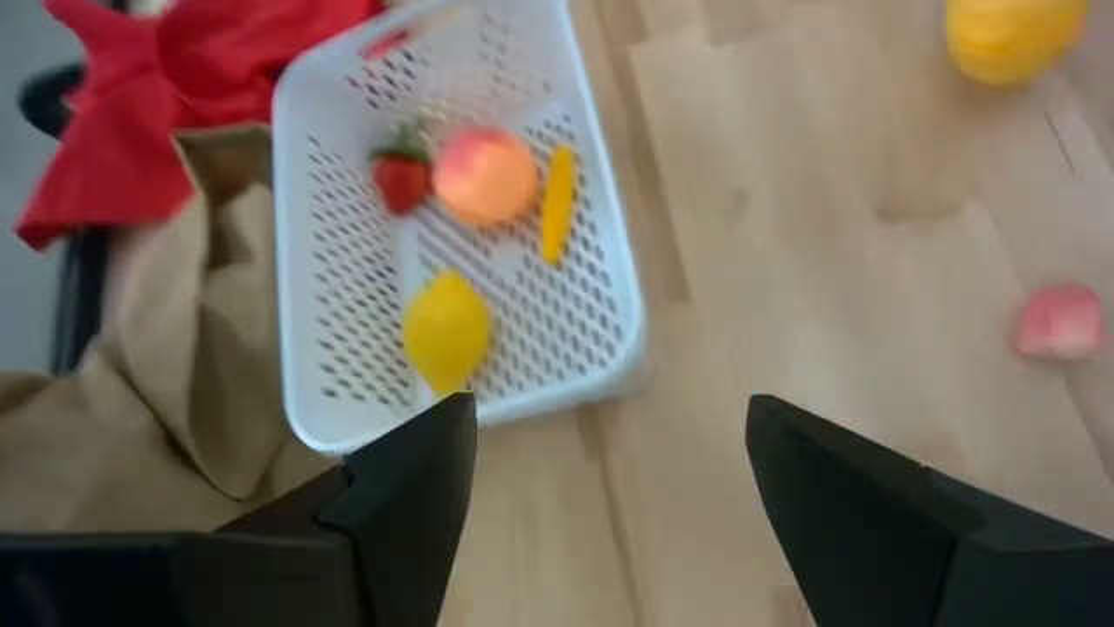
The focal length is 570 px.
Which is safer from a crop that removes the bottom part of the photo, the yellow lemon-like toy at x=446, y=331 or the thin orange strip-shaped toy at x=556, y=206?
the thin orange strip-shaped toy
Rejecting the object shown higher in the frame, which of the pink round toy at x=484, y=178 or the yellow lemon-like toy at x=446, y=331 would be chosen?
the yellow lemon-like toy
